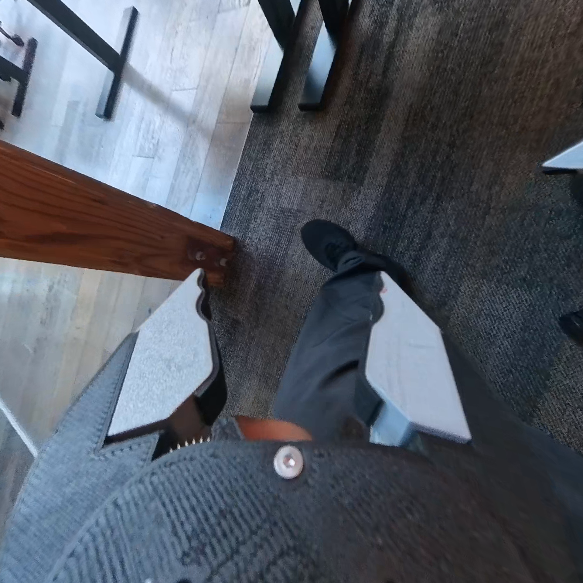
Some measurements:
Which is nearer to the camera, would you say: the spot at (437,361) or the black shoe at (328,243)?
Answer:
The spot at (437,361), it seems.
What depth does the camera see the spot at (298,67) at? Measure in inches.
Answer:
It's about 32.0 inches away.
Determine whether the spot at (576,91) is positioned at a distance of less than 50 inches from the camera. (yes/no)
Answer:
Yes.
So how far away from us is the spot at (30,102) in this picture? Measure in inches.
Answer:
The depth is 68.5 inches.
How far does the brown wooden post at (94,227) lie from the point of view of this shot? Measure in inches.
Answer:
Approximately 19.6 inches.
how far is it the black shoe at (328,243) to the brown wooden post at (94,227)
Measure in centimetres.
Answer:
It's about 52.5 centimetres.
